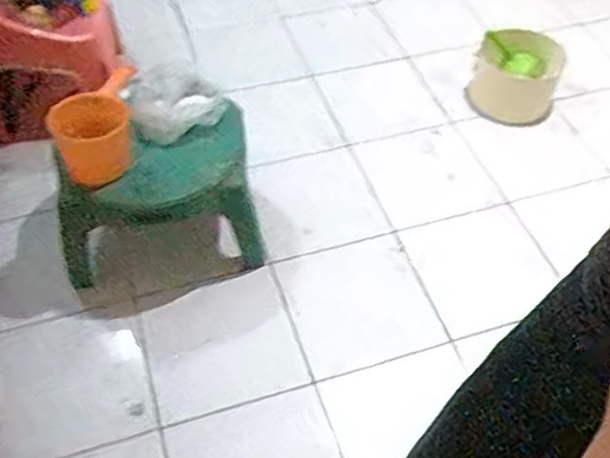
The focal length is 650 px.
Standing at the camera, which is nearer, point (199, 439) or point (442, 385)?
point (199, 439)

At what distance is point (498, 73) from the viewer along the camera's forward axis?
5.283 feet

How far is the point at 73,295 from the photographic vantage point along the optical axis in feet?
4.21

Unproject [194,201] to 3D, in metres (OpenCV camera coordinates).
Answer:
(-0.217, -0.053, 1.270)

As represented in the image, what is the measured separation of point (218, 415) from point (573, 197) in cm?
97.5

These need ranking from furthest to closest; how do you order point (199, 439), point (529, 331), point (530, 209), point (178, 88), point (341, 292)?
point (530, 209)
point (341, 292)
point (178, 88)
point (199, 439)
point (529, 331)

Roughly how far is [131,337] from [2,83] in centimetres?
62.4

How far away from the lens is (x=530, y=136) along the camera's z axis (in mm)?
1675

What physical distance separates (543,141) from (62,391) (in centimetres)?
130.2

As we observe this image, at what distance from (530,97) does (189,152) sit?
94.2cm

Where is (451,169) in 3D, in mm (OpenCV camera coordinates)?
(373, -152, 1647)

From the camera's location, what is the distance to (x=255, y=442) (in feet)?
3.75

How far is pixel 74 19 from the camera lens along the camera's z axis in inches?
54.05

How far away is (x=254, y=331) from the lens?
1.32 metres

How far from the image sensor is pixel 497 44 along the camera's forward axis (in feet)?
5.34

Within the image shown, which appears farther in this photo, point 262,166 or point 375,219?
point 375,219

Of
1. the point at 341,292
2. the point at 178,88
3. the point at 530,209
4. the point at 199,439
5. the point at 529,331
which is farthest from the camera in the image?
the point at 530,209

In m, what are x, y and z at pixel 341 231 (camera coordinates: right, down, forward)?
(0.093, 0.007, 1.625)

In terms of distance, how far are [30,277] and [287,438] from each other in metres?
0.61

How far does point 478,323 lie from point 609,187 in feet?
1.54

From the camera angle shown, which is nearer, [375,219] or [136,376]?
[136,376]

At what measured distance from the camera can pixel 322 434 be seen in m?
1.18

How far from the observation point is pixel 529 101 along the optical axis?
65.78 inches
